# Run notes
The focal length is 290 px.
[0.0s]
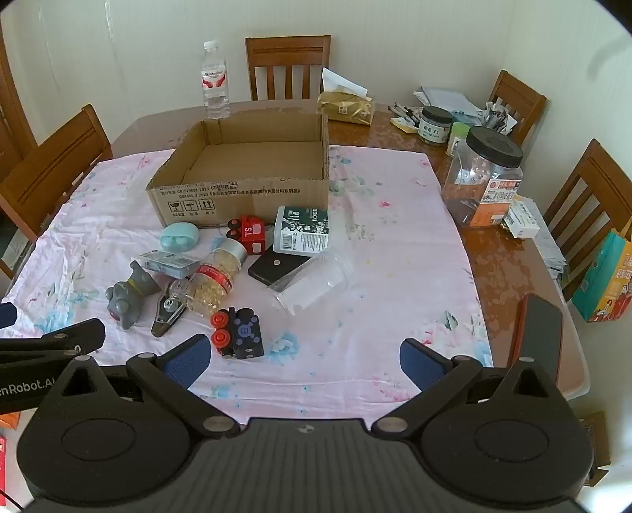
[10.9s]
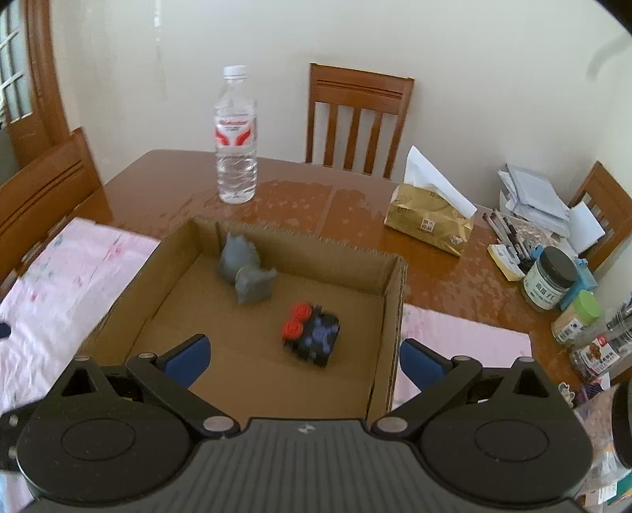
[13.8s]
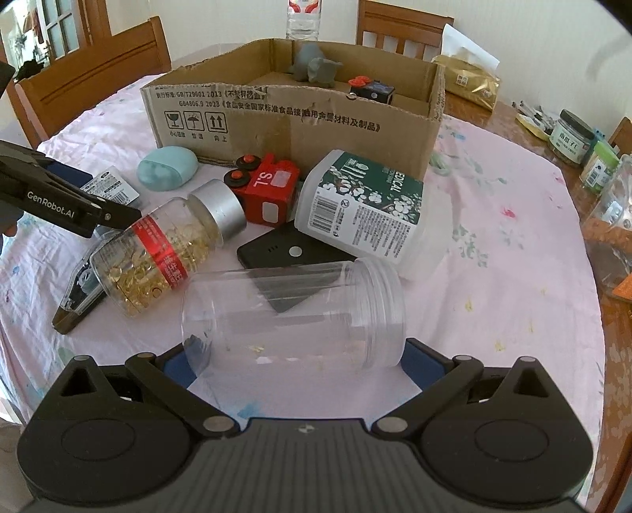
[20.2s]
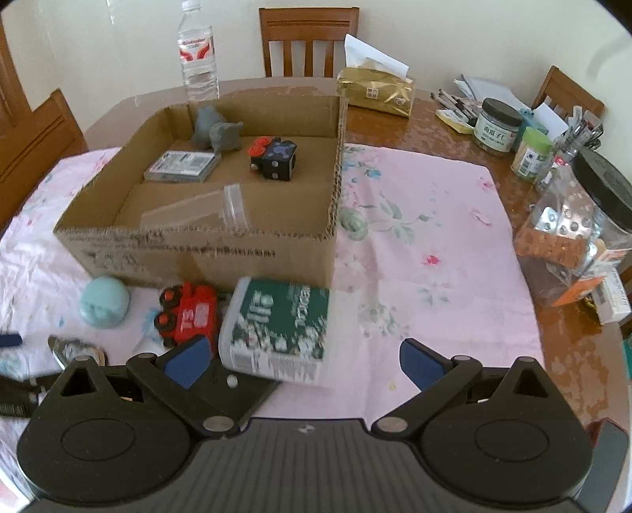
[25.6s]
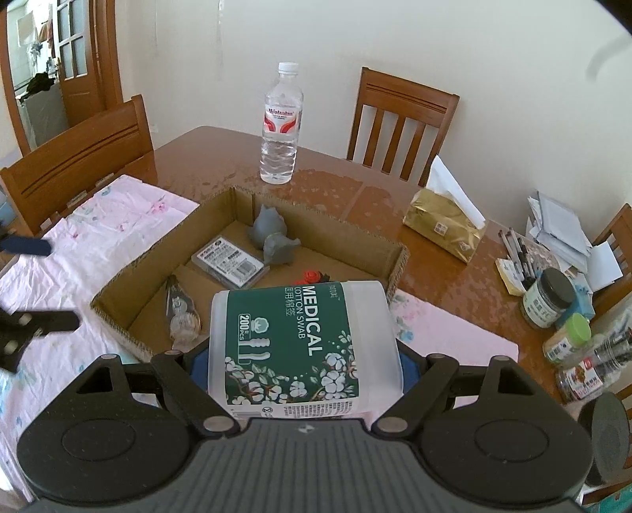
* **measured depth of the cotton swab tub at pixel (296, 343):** 0.110 metres
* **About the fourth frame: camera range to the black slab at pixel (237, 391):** 0.190 metres
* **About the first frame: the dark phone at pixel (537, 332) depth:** 0.288 metres
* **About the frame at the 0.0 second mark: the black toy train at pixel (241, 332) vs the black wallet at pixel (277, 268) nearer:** The black toy train
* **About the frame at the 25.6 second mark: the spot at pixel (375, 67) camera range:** 0.940 metres
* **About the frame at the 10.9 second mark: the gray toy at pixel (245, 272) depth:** 0.297 metres
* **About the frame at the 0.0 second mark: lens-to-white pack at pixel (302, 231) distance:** 0.336 metres
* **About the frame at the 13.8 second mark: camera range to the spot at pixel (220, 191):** 0.163 metres
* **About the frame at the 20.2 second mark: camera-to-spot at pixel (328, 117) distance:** 0.340 metres
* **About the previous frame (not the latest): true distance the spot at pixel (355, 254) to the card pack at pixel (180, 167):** 0.230 metres
